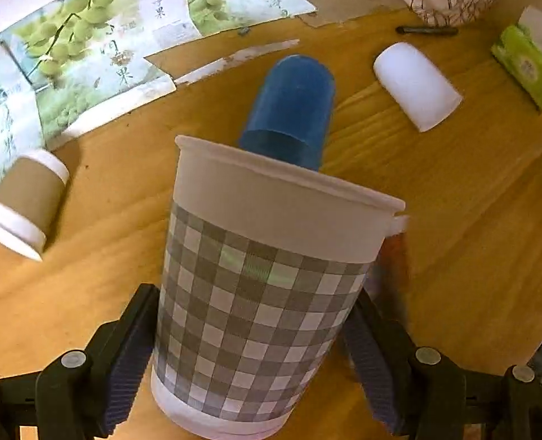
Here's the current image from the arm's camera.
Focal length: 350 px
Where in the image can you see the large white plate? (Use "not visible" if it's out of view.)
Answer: not visible
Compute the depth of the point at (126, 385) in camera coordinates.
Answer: About 77 mm.
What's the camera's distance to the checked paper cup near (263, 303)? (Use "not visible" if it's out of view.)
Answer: About 76 mm.
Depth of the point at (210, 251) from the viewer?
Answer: About 76 mm.
